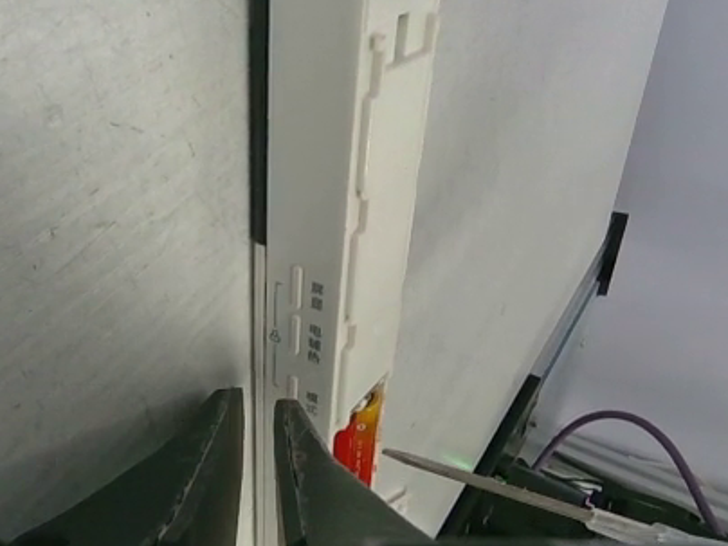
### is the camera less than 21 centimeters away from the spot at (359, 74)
Yep.

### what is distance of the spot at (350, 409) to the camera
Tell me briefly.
The camera is separated from the spot at (350, 409) by 0.154 meters.

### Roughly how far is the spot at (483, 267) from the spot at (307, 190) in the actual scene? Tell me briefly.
Between the spot at (483, 267) and the spot at (307, 190), the distance is 0.191 meters.

